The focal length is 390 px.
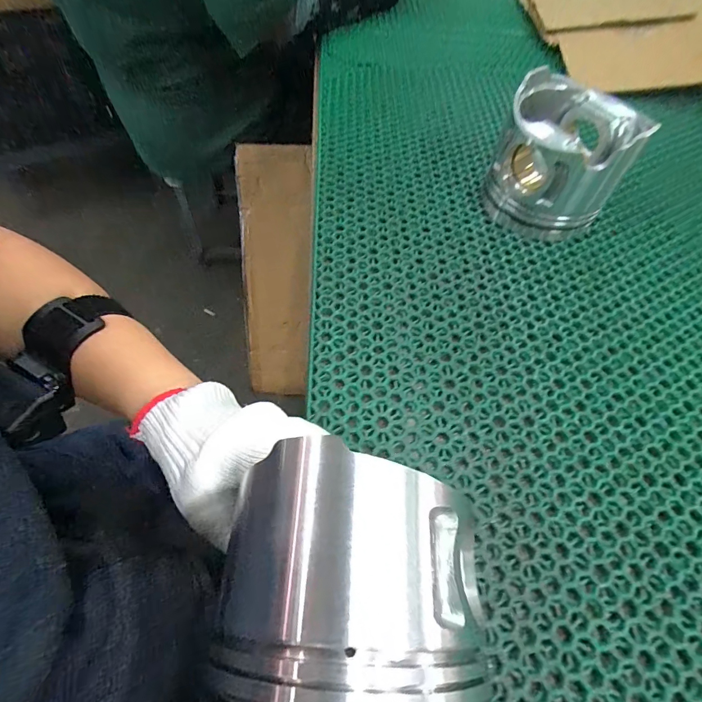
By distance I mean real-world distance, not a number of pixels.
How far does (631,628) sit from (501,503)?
0.089 metres

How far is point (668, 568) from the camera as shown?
0.233 metres

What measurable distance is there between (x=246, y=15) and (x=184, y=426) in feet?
1.825

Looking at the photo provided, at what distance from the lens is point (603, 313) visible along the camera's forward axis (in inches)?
12.94

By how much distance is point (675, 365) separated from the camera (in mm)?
305

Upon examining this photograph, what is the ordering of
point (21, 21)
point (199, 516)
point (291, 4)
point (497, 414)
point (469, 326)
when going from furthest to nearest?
point (21, 21), point (291, 4), point (469, 326), point (497, 414), point (199, 516)

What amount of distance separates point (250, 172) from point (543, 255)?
0.649m

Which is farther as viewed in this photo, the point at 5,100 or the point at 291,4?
the point at 5,100

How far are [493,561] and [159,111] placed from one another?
0.922 m

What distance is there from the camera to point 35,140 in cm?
100.9

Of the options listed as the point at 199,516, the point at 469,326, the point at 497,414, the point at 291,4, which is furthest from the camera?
the point at 291,4

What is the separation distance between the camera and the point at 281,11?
515 millimetres

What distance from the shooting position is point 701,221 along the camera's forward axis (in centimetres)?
38.7

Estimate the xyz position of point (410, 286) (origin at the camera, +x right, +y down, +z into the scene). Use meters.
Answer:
(0.052, -0.057, 0.339)

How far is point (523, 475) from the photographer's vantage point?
0.853 feet

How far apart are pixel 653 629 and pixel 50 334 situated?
1.297 feet

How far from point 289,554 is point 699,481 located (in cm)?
27.9

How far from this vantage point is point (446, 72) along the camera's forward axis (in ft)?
1.687

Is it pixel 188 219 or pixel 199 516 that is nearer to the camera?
pixel 199 516

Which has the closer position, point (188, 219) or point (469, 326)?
point (469, 326)

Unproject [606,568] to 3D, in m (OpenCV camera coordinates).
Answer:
(0.153, 0.130, 0.233)

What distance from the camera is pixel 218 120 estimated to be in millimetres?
774

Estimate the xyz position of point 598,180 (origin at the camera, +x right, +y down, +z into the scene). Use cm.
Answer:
(20.8, -14.3, 32.6)
